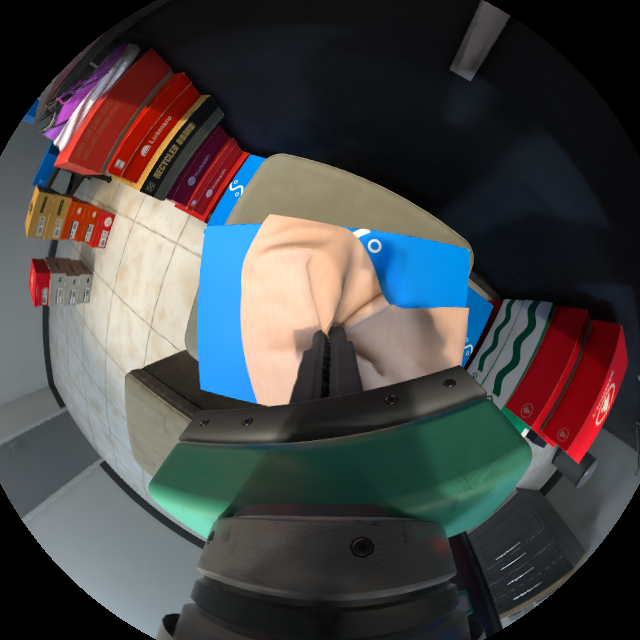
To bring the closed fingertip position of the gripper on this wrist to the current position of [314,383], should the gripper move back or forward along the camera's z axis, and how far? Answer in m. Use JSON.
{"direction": "back", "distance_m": 0.081}

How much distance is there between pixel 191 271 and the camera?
73.4 centimetres

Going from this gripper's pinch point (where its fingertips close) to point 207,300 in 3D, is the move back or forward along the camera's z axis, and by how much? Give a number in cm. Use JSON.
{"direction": "forward", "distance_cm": 2.7}

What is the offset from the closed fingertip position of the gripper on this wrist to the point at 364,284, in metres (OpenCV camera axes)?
(0.031, -0.051, 0.009)

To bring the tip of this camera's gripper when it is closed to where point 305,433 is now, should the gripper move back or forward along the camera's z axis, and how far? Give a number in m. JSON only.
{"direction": "back", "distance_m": 0.126}

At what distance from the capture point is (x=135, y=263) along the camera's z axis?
76.0cm

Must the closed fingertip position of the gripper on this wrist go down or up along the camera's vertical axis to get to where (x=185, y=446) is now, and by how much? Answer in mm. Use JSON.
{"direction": "down", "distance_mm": 27}

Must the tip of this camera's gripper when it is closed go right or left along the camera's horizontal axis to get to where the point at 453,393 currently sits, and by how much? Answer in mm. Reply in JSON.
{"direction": "right", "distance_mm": 31}

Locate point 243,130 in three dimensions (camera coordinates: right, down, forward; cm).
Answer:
(-23.3, -57.7, 45.1)

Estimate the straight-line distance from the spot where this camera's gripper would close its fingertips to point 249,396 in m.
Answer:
0.116

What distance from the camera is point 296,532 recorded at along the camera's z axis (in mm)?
23

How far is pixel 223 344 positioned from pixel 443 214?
0.548 metres

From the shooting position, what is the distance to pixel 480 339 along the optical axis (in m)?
0.595

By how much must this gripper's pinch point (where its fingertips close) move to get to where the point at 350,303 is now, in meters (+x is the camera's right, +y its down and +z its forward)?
(0.018, -0.033, 0.009)

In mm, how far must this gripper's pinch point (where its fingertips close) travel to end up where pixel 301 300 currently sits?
48

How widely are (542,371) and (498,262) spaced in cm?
31.1

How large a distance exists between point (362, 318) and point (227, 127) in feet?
2.440

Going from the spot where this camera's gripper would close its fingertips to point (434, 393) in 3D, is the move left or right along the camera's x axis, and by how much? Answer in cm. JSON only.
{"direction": "right", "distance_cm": 2.6}

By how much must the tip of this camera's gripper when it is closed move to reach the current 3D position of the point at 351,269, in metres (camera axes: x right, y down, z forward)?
(0.018, -0.063, 0.002)

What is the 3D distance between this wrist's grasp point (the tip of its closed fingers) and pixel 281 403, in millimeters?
92
